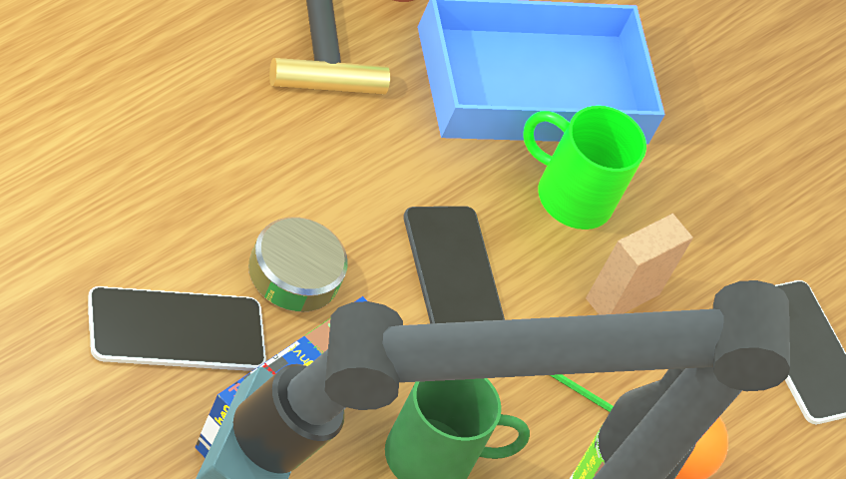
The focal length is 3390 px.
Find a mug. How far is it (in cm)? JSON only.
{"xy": [587, 164], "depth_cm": 310.7}
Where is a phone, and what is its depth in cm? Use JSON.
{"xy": [176, 328], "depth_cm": 297.4}
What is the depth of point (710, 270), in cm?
319.4
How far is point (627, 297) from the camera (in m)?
3.103
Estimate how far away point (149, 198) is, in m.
3.058
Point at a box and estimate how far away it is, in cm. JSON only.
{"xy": [639, 266], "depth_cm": 305.5}
